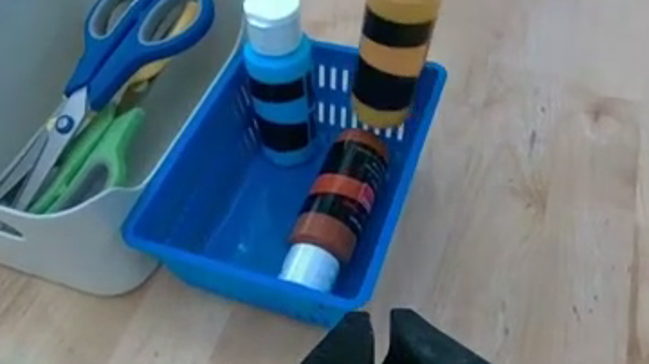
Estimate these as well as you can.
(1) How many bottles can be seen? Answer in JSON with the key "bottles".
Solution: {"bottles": 3}
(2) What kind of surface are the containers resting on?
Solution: They are resting on a light wooden surface.
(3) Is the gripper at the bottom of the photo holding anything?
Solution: No, the gripper is not holding anything.
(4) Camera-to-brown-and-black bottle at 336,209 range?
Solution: 28.5 centimeters
